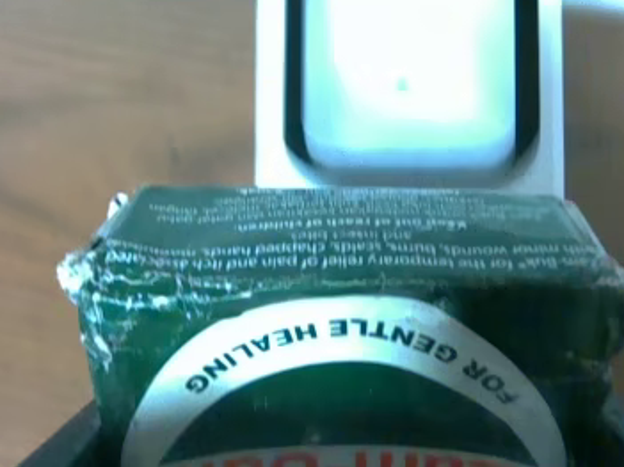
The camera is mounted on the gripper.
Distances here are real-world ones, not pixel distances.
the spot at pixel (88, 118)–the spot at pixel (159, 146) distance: 3.8 cm
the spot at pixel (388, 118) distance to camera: 16.4 cm
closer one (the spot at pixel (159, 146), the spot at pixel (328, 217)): the spot at pixel (328, 217)
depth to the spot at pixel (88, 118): 25.9 cm
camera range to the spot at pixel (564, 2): 25.3 cm
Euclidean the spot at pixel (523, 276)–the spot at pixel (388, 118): 10.8 cm
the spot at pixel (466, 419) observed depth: 6.7 cm
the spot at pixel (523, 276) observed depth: 6.4 cm
